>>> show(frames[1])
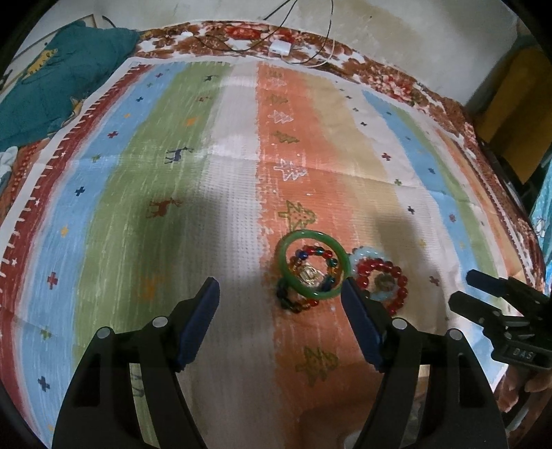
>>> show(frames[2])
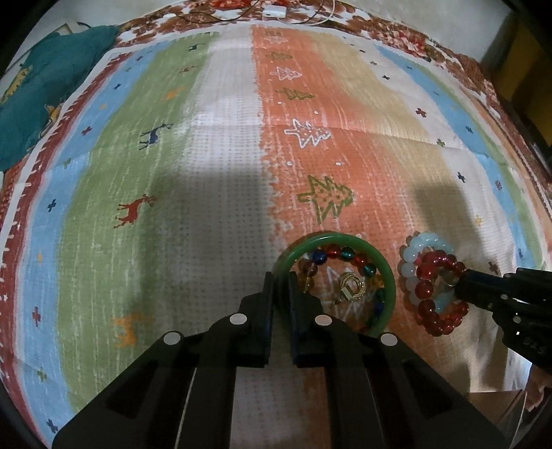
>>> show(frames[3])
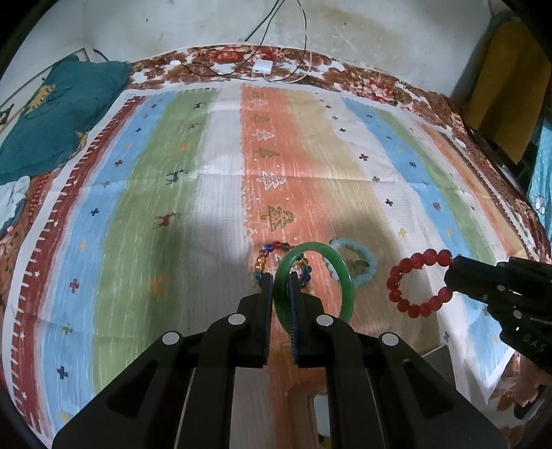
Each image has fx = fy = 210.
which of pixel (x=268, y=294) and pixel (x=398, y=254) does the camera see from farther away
pixel (x=398, y=254)
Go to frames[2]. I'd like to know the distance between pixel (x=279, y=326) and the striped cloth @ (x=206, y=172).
11.7 centimetres
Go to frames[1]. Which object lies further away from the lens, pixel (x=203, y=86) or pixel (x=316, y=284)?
pixel (x=203, y=86)
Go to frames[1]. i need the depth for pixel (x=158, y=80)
32.5 centimetres
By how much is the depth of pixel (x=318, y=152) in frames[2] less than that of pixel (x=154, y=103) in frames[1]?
11.3 centimetres
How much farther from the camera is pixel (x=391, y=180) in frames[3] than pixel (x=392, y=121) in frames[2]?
15.4 centimetres
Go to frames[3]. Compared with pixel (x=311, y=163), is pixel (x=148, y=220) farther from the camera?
no
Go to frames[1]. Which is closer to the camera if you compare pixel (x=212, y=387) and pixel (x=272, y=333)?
pixel (x=212, y=387)
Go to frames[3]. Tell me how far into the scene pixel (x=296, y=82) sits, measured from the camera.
58.8 centimetres
